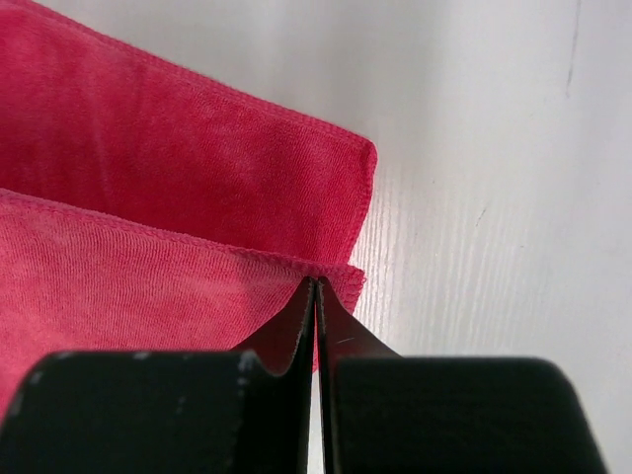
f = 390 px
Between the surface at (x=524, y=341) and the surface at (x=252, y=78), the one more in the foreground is the surface at (x=252, y=78).
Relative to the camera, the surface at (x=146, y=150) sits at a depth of 19.5cm.
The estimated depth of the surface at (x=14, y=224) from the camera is 17.6cm.
